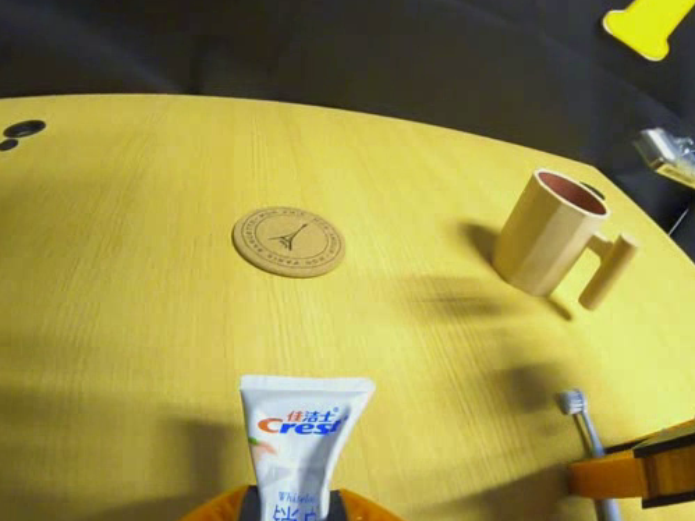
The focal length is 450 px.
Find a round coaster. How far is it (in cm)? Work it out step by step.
Pixel: (284, 240)
Edges: (233, 241), (341, 241)
Apparent span = 341 − 233 = 108 px
True span ≈ 8.3 cm
Depth = focal length × true span / apparent span = 450 × 8.3 / 108 = 34.6 cm
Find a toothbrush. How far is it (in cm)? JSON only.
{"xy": [570, 400], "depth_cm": 24.9}
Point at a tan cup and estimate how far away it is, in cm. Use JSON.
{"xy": [557, 223], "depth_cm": 28.4}
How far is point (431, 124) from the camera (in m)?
0.62
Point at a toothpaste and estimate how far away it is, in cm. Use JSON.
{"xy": [304, 411], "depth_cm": 12.9}
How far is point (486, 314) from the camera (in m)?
0.31
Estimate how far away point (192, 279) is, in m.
0.28
